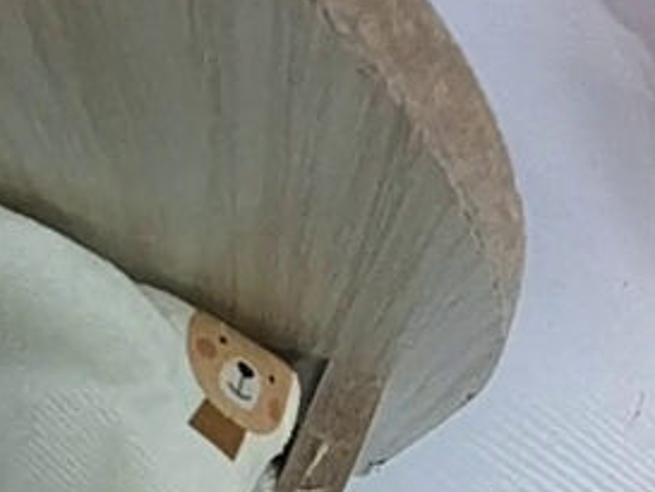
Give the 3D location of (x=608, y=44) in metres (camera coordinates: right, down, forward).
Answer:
(0.132, -0.092, 0.358)

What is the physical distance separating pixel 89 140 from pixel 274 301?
0.151ft

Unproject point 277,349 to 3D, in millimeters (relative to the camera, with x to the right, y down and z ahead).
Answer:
(-10, 20, 162)

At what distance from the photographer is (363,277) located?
118mm

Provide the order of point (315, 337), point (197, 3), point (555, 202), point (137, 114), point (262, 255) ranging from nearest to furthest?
point (197, 3) → point (137, 114) → point (262, 255) → point (315, 337) → point (555, 202)

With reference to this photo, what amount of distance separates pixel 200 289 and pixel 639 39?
294 millimetres

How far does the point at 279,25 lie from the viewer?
72 millimetres

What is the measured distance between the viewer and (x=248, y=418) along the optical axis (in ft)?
0.47

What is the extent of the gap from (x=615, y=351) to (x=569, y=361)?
0.02m

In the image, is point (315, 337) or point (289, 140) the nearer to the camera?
point (289, 140)

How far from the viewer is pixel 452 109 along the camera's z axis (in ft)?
0.27

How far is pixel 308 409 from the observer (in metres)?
0.16

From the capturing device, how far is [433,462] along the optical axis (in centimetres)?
27.7

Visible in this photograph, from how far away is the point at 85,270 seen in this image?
13.7 centimetres

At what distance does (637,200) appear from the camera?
32.8 cm

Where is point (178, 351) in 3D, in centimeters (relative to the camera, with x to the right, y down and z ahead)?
(-2.6, 1.8, 13.9)

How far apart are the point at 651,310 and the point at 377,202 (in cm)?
24.8

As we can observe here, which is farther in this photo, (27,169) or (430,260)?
(27,169)

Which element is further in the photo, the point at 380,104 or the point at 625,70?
the point at 625,70

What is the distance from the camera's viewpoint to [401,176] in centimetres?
8.9

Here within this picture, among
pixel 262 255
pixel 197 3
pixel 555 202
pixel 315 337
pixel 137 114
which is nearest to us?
pixel 197 3

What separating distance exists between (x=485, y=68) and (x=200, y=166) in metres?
0.26

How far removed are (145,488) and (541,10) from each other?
0.997 feet
